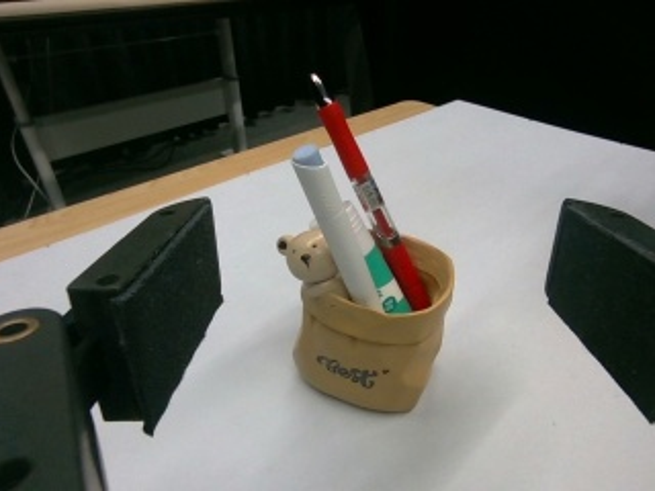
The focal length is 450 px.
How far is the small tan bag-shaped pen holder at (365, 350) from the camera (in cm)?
22.7
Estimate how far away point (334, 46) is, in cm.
263.8
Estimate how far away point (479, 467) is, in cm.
22.0
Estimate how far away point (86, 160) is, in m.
1.93
